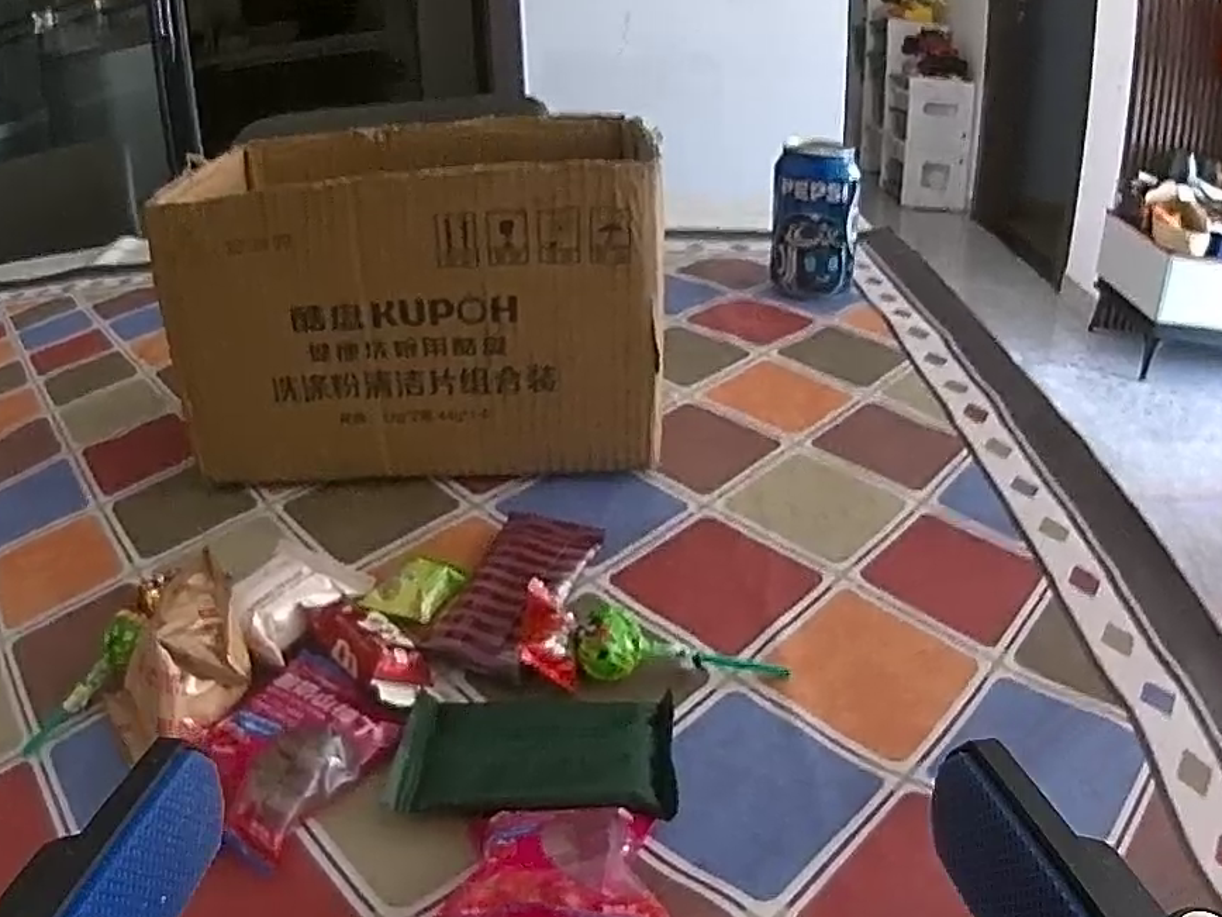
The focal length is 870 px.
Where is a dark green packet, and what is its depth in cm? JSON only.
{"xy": [537, 751], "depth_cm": 26.7}
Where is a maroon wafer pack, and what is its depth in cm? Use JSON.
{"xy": [545, 548], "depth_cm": 36.0}
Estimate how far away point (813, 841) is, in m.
0.24
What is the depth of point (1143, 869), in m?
0.21
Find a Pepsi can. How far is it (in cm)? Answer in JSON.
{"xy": [818, 186], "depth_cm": 56.0}
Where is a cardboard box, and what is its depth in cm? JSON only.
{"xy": [389, 300], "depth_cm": 36.0}
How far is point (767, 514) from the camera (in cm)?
38.7
